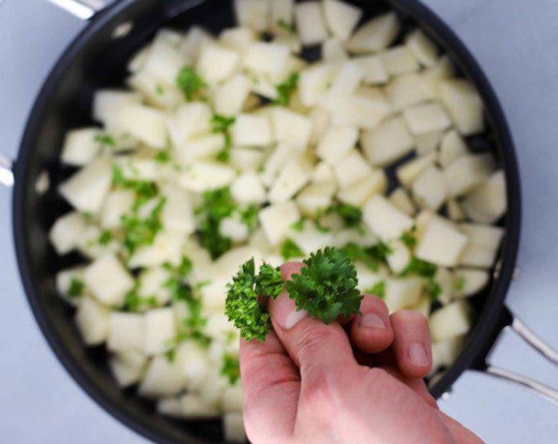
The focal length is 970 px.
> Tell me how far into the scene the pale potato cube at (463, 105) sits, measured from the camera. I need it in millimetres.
495mm
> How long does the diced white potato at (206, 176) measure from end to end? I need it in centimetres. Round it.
3cm
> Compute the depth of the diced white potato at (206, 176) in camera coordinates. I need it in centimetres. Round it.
50cm
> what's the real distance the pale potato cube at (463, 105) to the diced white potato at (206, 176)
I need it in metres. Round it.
0.14m
